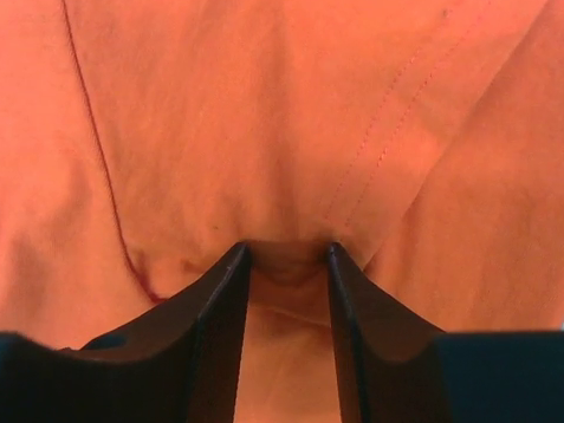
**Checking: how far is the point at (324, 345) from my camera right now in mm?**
159

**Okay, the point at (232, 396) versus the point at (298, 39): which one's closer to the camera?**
point at (232, 396)

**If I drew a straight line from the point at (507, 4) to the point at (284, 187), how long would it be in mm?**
85

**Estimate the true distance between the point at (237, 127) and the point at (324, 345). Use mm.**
79

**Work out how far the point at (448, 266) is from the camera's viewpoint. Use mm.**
146

